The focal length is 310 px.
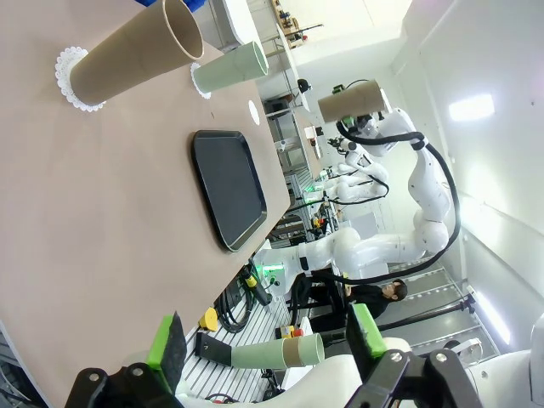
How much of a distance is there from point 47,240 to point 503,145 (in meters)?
3.915

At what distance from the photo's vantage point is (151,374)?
90 millimetres

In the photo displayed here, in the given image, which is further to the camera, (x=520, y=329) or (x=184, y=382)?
(x=520, y=329)

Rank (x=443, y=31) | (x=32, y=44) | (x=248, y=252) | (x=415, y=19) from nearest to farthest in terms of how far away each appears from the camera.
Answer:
(x=32, y=44) < (x=248, y=252) < (x=443, y=31) < (x=415, y=19)

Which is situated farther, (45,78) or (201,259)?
(201,259)

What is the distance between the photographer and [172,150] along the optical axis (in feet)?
1.714

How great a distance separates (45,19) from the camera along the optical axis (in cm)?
26.0

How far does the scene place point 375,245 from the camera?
1.041 m

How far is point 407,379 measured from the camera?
0.290 feet

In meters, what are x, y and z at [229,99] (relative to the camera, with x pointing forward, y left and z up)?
(0.924, 0.115, 0.350)

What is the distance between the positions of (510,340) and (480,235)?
1533 millimetres

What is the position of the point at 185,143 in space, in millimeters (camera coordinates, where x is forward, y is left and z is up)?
(579, 157, 131)

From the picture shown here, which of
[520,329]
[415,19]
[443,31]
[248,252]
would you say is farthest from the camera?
[415,19]

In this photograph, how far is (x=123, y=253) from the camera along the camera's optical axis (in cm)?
34.5

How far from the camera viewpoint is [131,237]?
0.365m

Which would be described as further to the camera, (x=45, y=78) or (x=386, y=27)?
(x=386, y=27)

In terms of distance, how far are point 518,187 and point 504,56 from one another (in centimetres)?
144.0

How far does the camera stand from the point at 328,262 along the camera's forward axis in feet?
3.549

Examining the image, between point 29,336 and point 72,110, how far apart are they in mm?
255

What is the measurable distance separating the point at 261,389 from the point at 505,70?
3.593 meters

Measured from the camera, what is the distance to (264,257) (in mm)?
1102

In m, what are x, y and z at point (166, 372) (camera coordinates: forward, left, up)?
(0.099, 0.037, -0.060)

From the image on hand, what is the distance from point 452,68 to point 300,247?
387.0 centimetres
